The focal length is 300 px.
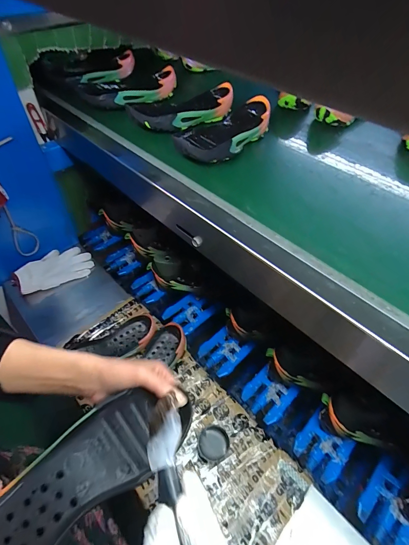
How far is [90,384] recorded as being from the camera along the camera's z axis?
364 millimetres

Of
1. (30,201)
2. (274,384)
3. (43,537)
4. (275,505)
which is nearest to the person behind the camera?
(43,537)

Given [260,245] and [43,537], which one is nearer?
[43,537]

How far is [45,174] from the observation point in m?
0.78

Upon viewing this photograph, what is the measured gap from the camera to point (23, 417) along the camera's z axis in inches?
31.58

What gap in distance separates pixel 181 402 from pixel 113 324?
1.501 feet

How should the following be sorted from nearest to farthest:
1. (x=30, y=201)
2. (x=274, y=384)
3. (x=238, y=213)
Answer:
(x=238, y=213)
(x=274, y=384)
(x=30, y=201)

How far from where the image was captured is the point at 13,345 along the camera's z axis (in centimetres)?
36.9

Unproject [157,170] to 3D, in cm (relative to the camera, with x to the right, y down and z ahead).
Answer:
(-8.4, -18.3, 53.1)

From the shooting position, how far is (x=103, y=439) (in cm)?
34.0

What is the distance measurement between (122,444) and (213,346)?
0.43 meters

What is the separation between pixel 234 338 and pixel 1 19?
0.83 metres

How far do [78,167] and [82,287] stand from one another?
1.083ft

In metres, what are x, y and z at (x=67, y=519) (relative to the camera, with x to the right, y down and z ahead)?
(-0.131, 0.236, 0.293)

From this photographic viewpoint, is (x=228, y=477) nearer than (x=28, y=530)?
No

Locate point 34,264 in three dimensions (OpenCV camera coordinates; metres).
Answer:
(-0.466, -0.022, 0.817)

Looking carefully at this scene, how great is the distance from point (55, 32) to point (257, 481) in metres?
0.98

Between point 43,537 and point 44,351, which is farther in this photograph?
point 44,351

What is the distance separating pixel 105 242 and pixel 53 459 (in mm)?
740

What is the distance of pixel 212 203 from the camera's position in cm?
44.9

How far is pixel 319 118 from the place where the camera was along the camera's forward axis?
0.64 meters

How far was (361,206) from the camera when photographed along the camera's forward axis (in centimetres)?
48.7

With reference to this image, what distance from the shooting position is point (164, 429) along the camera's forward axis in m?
0.25
